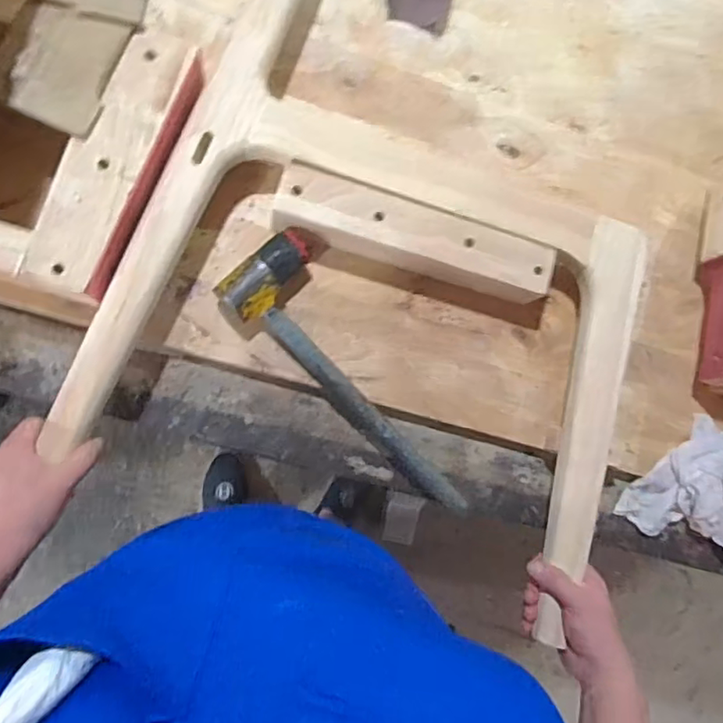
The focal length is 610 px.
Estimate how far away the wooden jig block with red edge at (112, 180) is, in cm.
54.4
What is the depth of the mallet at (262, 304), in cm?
61.5
